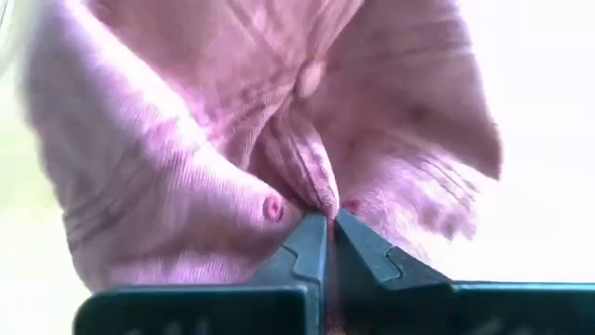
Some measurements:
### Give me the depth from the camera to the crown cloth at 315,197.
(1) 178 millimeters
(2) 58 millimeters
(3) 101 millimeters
3

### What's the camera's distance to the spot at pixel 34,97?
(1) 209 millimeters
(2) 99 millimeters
2

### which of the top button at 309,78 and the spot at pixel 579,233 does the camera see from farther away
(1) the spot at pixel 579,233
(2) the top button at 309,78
1

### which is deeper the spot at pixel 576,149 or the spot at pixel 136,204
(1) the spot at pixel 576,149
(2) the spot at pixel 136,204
1

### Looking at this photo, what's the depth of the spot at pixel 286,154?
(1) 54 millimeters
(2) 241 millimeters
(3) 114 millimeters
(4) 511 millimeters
3

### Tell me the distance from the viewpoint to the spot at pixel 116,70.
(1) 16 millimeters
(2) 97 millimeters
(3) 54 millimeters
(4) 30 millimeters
2

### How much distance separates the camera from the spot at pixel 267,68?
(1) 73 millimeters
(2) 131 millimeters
2

